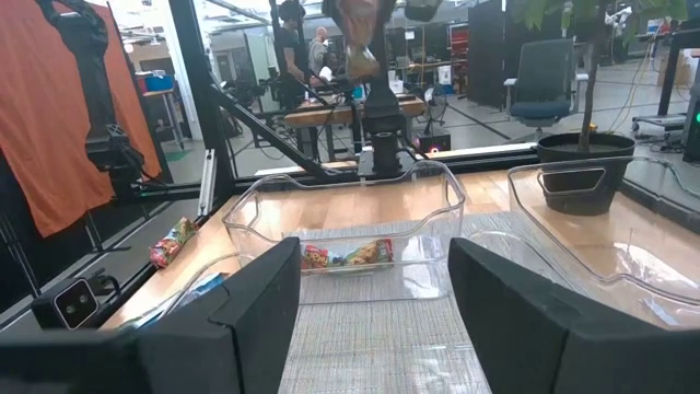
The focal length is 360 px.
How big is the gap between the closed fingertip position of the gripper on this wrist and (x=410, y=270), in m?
0.316

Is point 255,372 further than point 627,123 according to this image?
No

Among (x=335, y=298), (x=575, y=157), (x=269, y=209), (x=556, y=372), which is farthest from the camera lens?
(x=269, y=209)

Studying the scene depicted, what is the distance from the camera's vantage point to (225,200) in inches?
31.24

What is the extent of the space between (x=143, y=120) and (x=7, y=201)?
1.590 meters

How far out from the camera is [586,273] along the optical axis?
388mm

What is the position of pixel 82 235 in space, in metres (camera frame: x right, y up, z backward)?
(-1.962, -0.288, -2.575)

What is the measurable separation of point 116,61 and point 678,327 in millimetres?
3975

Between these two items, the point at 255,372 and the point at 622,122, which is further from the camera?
the point at 622,122

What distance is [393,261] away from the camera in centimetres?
42.1

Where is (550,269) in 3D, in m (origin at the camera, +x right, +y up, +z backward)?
(0.237, -0.084, -0.400)

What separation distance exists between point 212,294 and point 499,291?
0.200ft

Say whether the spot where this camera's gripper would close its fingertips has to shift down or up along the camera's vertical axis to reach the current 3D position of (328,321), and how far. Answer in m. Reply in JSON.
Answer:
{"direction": "down", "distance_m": 0.109}

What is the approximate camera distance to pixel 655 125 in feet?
9.456

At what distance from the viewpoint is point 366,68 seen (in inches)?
25.34

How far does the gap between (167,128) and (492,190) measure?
415.5 cm

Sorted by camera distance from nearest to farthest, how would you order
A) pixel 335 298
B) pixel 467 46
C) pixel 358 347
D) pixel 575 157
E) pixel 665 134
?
1. pixel 358 347
2. pixel 335 298
3. pixel 575 157
4. pixel 665 134
5. pixel 467 46

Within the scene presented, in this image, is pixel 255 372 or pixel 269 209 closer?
pixel 255 372

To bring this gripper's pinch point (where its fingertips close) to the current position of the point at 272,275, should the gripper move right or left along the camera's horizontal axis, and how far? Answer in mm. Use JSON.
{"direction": "left", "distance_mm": 26}

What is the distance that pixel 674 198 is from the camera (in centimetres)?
50.3

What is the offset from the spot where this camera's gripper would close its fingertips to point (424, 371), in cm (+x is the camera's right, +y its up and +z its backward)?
(5.5, -12.6, -17.9)

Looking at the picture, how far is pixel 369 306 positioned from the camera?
0.375 metres

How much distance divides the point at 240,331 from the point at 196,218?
0.703m

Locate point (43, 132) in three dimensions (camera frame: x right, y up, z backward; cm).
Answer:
(-199.2, 42.3, -227.3)

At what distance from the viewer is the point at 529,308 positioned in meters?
0.067

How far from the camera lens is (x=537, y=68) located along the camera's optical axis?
2.676 metres

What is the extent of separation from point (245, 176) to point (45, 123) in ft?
7.615
